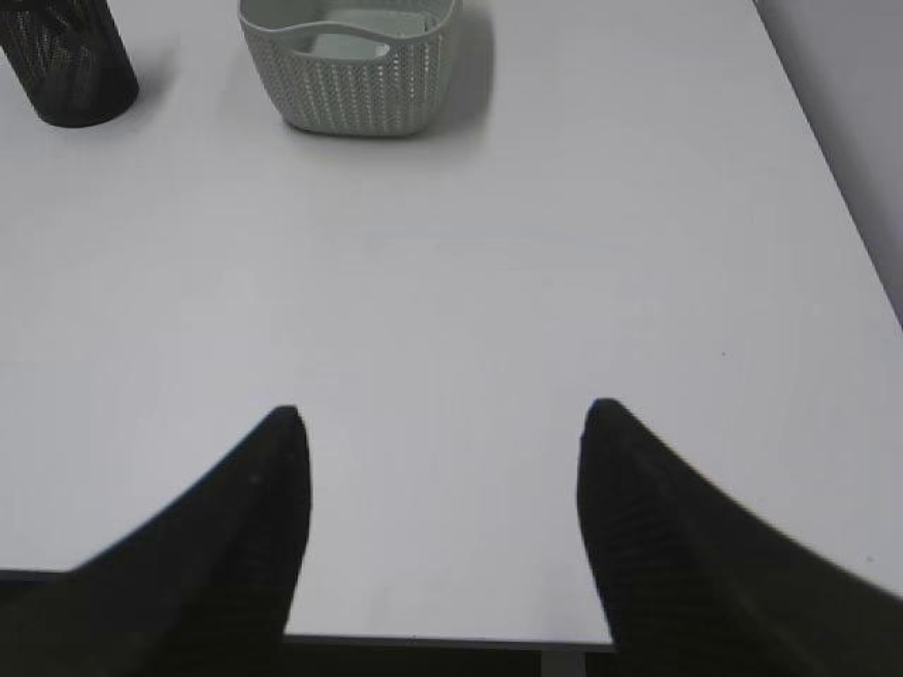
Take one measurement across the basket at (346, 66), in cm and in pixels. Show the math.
True span ~ 13.5 cm
Edges: (257, 68), (452, 68)
Apparent span = 452 - 257 = 195 px
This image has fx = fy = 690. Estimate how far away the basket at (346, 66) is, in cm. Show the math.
Depth = focal length * true span / apparent span = 690 * 13.5 / 195 = 47.8 cm
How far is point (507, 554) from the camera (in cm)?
32.7
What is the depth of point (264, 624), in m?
0.10
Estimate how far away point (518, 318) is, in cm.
41.3
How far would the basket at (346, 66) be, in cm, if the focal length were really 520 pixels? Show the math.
Depth = focal length * true span / apparent span = 520 * 13.5 / 195 = 36.0 cm
